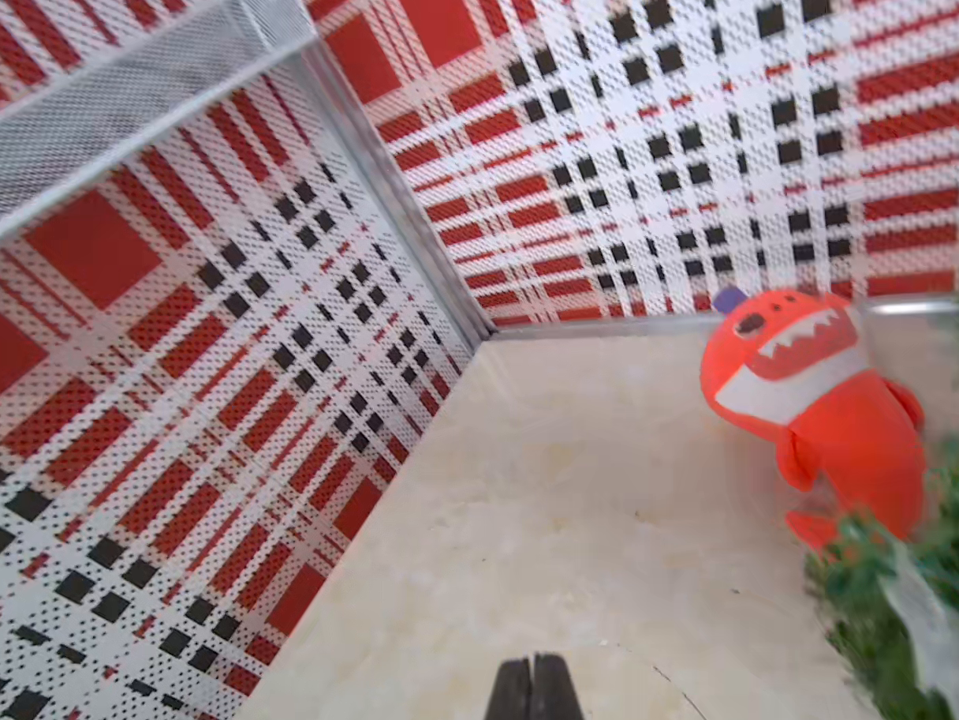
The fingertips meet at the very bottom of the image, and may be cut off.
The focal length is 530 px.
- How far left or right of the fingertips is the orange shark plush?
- 18.2 cm to the right.
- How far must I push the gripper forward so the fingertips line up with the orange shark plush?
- About 27.5 cm.
